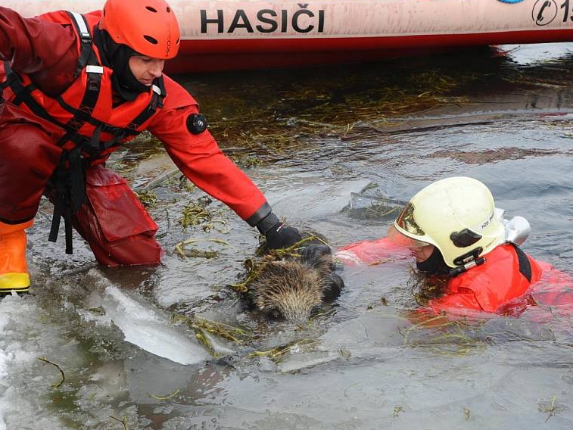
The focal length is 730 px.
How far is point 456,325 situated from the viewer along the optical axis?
14.0 ft

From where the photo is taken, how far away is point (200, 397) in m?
3.52

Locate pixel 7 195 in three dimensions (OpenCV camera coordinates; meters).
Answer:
(-1.70, -0.12, 4.48)

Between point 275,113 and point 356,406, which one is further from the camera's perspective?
point 275,113

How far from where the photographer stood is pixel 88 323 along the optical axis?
4.17m

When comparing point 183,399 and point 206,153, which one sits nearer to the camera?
point 183,399

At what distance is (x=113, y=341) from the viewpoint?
3993mm

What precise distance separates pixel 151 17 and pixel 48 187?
139 centimetres

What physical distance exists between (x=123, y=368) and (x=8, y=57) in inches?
69.5

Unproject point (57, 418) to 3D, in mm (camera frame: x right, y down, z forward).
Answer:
(-1043, 928, 3342)

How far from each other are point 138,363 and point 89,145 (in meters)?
1.49

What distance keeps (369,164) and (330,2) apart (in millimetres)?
2701

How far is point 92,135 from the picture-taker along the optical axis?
4.50 meters

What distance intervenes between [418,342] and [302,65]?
20.9ft

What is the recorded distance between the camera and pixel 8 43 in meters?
3.87

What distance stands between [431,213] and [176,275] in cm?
175

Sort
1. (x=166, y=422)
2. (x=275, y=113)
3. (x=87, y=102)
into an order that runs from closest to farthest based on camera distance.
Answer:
(x=166, y=422) < (x=87, y=102) < (x=275, y=113)

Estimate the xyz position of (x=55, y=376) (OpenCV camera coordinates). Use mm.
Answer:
(-1153, 807, 3660)

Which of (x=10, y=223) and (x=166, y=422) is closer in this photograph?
(x=166, y=422)

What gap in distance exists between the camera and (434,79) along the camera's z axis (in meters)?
9.41

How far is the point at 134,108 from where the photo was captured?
14.7 ft

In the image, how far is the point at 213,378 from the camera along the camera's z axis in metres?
3.67

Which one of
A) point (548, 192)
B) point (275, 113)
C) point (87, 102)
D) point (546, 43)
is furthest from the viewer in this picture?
point (546, 43)
